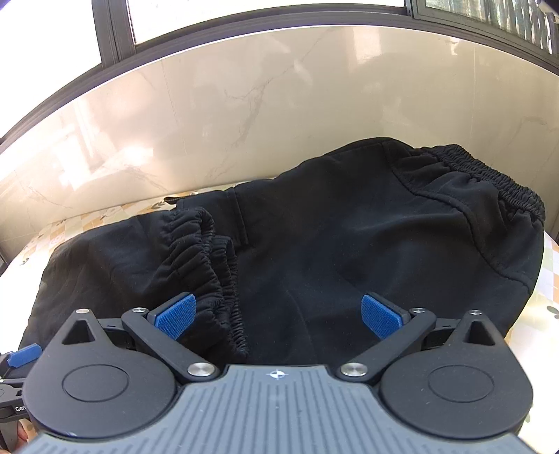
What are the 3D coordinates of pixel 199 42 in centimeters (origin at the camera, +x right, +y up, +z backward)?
(-14.6, 35.5, -37.8)

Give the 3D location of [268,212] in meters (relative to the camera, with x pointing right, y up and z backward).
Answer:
(-0.009, 0.020, -0.267)

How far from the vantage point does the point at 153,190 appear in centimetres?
47.5

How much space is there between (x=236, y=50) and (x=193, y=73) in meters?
0.079

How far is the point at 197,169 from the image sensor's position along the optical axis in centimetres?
45.5

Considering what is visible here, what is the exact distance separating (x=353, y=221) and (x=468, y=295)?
135 millimetres

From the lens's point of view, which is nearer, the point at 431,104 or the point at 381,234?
the point at 381,234

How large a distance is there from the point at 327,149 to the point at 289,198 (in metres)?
0.209

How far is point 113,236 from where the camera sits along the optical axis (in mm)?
227

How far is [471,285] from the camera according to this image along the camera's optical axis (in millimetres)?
170

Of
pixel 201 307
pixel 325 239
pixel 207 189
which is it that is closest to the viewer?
pixel 201 307

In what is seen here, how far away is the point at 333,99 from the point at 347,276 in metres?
0.306

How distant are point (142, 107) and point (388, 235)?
432 millimetres

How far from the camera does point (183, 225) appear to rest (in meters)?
0.194

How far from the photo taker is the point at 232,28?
0.380 metres

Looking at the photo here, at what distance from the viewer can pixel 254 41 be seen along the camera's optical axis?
32.5 cm

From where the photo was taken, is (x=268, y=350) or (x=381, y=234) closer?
(x=268, y=350)

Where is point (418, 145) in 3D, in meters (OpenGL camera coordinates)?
(0.263, 0.163, -0.420)

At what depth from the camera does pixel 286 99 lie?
15.15 inches

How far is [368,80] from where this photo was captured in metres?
0.357

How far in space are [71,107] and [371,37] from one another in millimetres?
562

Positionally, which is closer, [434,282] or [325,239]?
[434,282]

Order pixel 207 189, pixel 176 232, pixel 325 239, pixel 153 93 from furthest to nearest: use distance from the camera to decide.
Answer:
pixel 207 189
pixel 153 93
pixel 325 239
pixel 176 232
